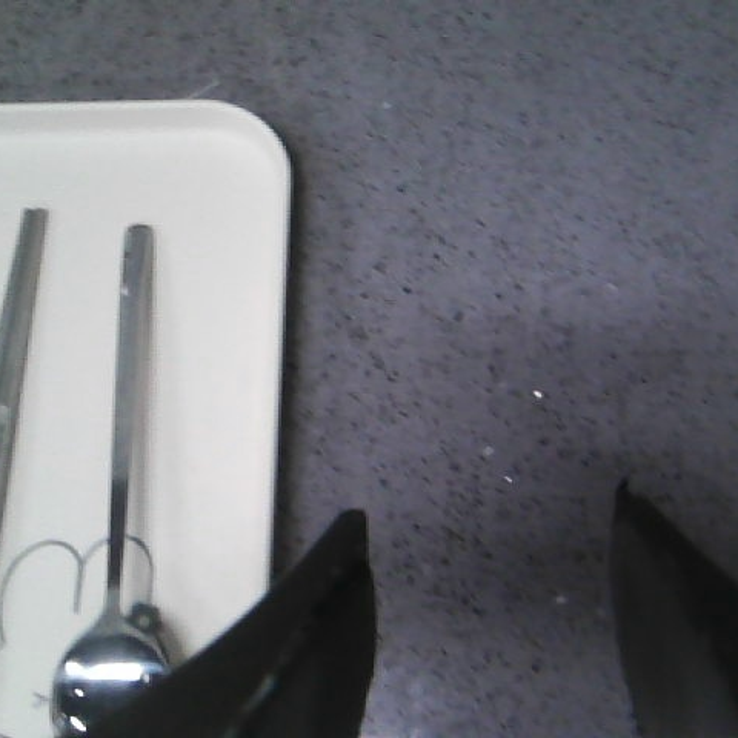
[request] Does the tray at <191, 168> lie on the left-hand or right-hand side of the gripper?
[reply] left
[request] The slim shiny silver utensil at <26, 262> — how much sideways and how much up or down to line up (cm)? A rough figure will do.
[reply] left: 16 and up: 1
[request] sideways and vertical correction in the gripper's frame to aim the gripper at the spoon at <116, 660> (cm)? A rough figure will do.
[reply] left: 11 and down: 10
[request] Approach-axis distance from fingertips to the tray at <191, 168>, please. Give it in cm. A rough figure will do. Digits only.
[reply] 19
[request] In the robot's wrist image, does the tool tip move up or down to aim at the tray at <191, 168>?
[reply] up
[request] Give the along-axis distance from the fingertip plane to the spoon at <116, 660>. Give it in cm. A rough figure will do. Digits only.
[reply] 8
